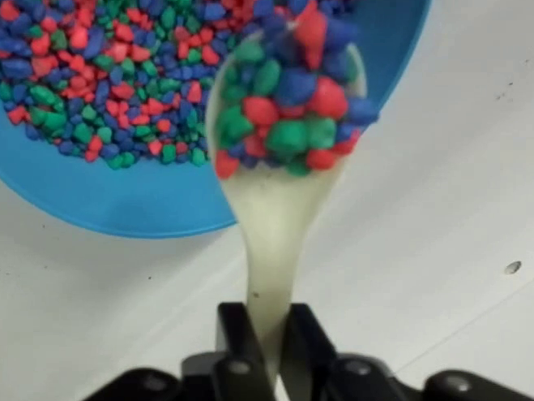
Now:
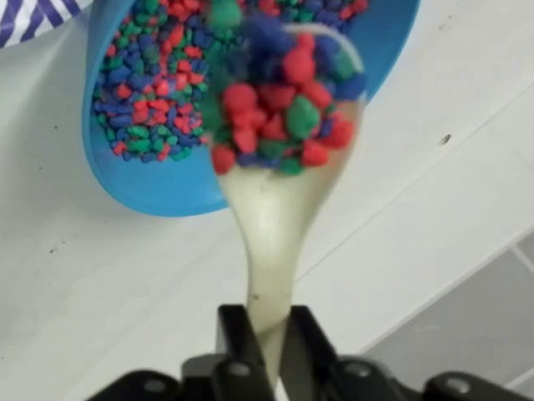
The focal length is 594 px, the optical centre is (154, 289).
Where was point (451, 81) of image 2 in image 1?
[518, 181]
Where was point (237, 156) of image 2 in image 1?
moved
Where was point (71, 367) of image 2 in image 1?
out of view
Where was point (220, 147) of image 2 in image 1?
moved
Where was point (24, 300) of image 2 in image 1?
out of view
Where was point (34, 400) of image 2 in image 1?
out of view
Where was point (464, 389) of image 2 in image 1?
on the gripper
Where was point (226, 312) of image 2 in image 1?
on the gripper
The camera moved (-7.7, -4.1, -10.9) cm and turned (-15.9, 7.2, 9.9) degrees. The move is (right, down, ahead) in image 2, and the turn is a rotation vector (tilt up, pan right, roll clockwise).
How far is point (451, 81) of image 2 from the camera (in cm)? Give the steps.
Same point in image 1: (518, 181)
Lens distortion: small
Without the rotation = (518, 181) rotated by (15.9, -7.2, -9.9) degrees = (416, -49)
Parallax in y = -49 − 81 = -130 px
Pixels from centre = -49 − 289 = -338 px
Depth = (focal length × move down − pixels from centre × move ahead) ÷ parallax = (594 × (-4.1) − (-338) × (-10.9)) ÷ (-130) = (-2435.4 − 3684.2) ÷ (-130) = -6119.6 ÷ (-130) = 47.1 cm
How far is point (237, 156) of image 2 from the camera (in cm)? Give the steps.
Same point in image 1: it moved, so can't triangulate
Depth ≈ 14.7 cm
